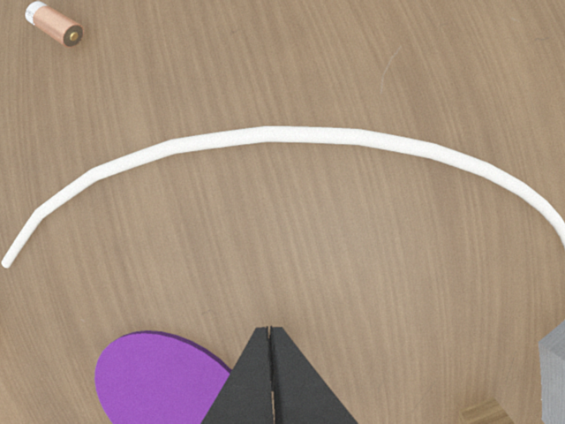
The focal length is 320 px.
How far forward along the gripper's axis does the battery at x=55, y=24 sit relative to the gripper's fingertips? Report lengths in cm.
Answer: 5.9 cm.
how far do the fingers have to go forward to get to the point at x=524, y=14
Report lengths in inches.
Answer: 1.2 in.
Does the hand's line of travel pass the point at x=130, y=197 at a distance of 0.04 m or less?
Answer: No.
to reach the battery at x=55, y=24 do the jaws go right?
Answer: No.
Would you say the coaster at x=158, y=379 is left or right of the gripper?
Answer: Left.
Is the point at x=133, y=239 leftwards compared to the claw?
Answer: Yes.
